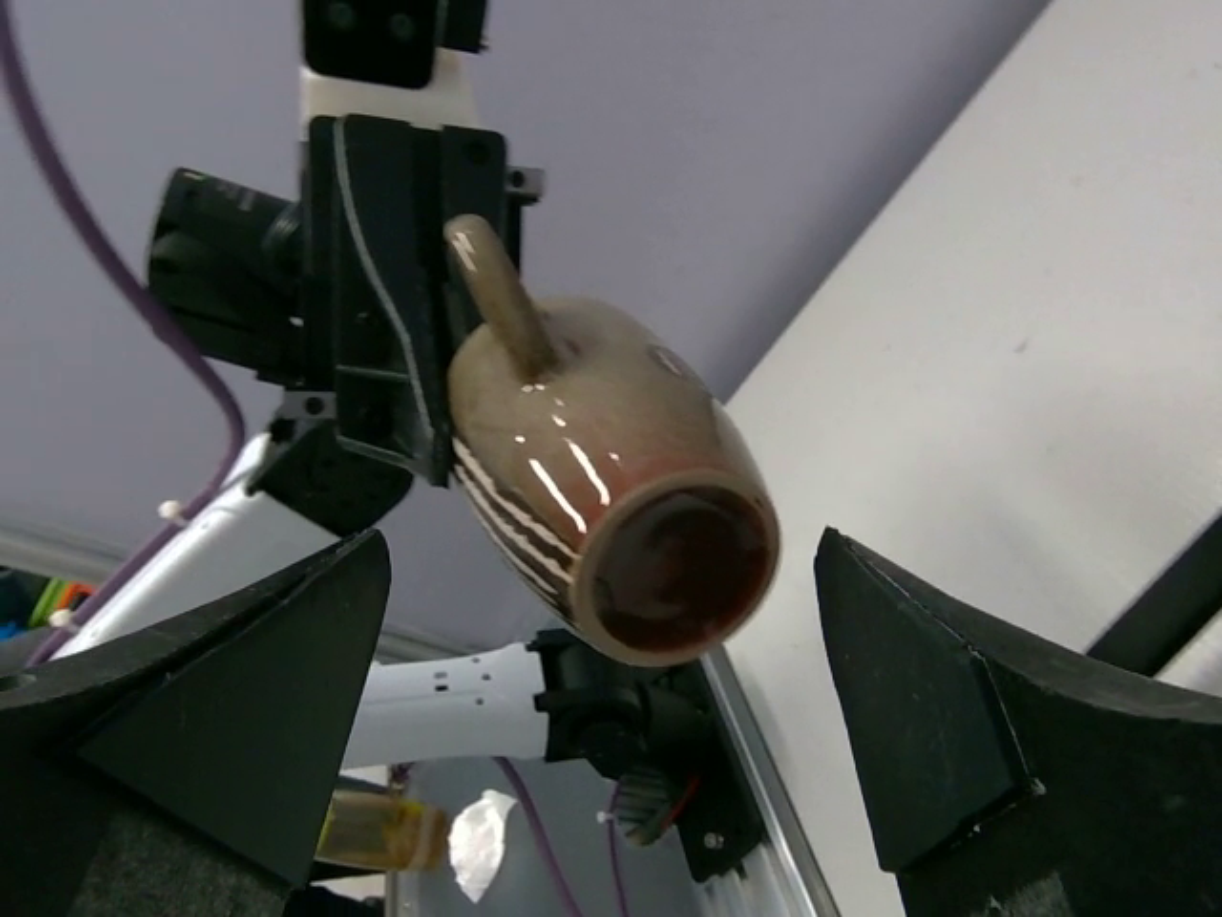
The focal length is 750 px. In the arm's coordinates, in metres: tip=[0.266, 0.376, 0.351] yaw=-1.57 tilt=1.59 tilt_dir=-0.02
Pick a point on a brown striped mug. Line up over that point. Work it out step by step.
Brown striped mug: at (608, 476)
Where the gripper would land: (599, 547)
Offset right in the picture ≈ 0.021 m
Offset up in the picture ≈ -0.002 m
Picture right, in the arm's axes = (cos(yaw), sin(yaw)) = (cos(-1.57), sin(-1.57)) = (0.001, -1.000)
Picture up, in the arm's axes = (-sin(yaw), cos(yaw)) = (1.000, 0.001)
Move = offset right × picture right + offset up × picture up = 0.021 × (0.001, -1.000) + (-0.002) × (1.000, 0.001) = (-0.002, -0.021) m
Goal = tip + move = (0.266, 0.376) + (-0.002, -0.021) = (0.264, 0.355) m
Distance to move = √((-0.002)² + (-0.021)²) = 0.021 m
Already lined up (within 0.02 m)? 0.021 ≥ 0.02, so no
